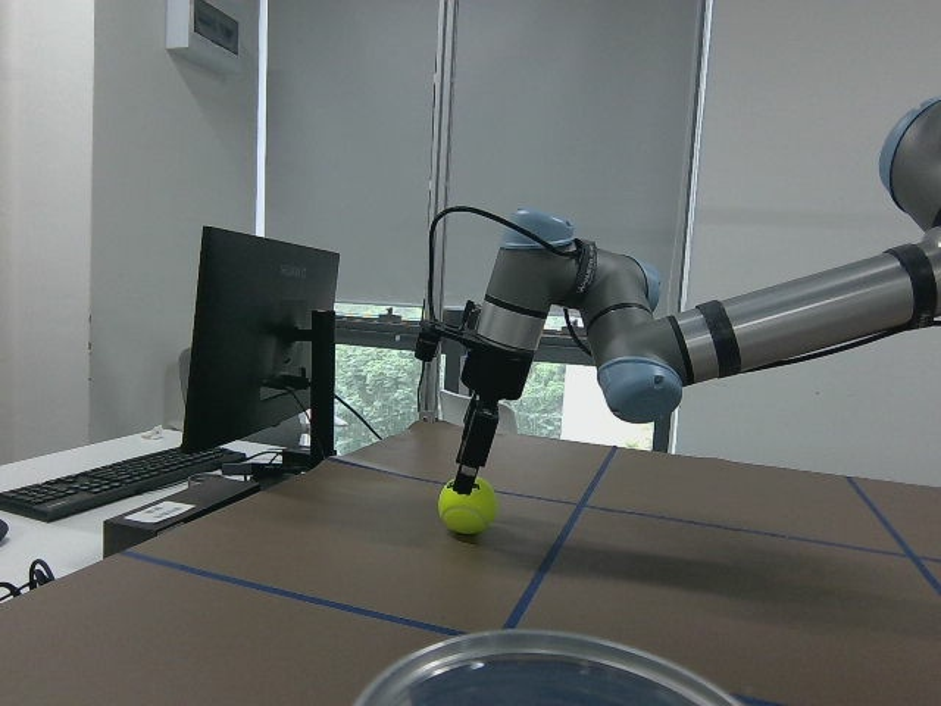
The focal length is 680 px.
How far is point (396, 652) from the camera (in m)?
0.53
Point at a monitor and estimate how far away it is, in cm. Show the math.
Pixel: (266, 290)
Opposite edges: (258, 431), (277, 241)
Size in the image = sqrt((277 - 258)^2 + (431 - 241)^2) = 191 px
True size: about 31.4 cm
Distance = focal length * true size / size in the image = 680 * 31.4 / 191 = 111.8 cm
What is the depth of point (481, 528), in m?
0.79
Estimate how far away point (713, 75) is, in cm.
227.1
